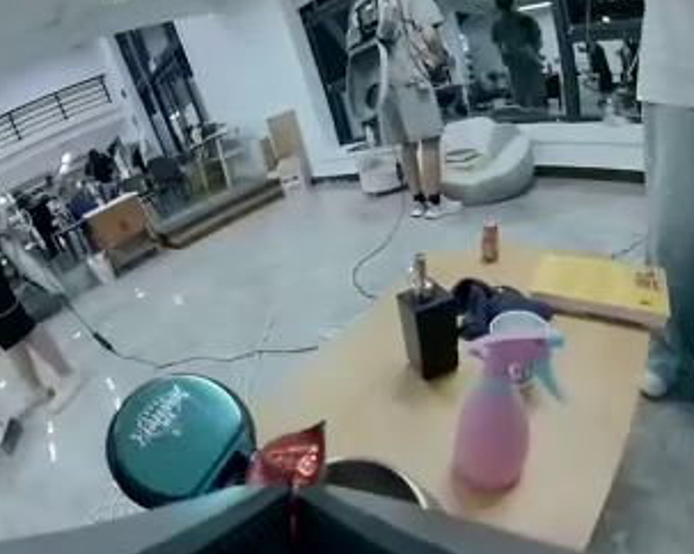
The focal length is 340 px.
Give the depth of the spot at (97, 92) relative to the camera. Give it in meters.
3.91m
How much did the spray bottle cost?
The photo doesn't show what the spray bottle cost, so I can't tell.
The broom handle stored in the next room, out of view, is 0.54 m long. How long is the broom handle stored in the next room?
The broom handle is 0.54 m long, according to the note given.
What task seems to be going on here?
It looks like a gripper is being moved towards or over a table of household items, perhaps to handle one of them, though the exact task isn't clear.
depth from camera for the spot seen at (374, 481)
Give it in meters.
0.19m
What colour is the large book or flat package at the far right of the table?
Yellow
